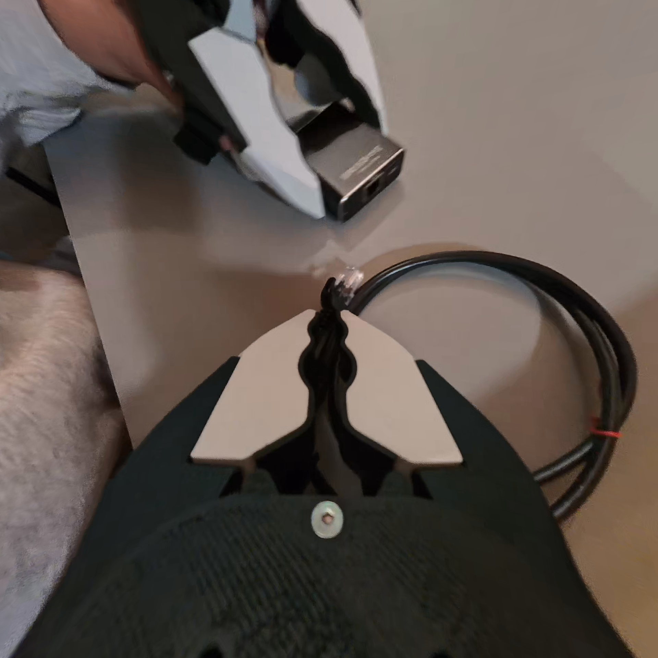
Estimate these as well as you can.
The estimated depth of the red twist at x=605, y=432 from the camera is 12 cm.
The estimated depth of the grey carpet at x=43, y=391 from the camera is 14 cm.
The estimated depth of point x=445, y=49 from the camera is 20 cm.
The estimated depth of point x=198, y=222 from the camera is 19 cm.
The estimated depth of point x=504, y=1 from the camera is 20 cm.
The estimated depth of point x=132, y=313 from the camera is 18 cm.
